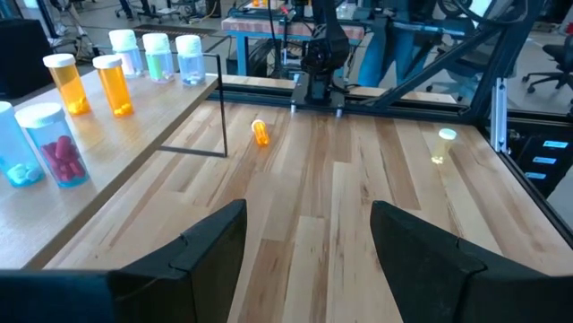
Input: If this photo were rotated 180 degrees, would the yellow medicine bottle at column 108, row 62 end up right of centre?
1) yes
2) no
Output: 1
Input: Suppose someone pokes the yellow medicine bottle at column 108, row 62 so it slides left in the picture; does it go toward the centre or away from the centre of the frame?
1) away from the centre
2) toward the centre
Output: 1
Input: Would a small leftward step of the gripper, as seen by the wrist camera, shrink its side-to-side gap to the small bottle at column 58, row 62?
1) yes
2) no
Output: 1
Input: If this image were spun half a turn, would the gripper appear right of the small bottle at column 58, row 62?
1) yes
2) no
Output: 2
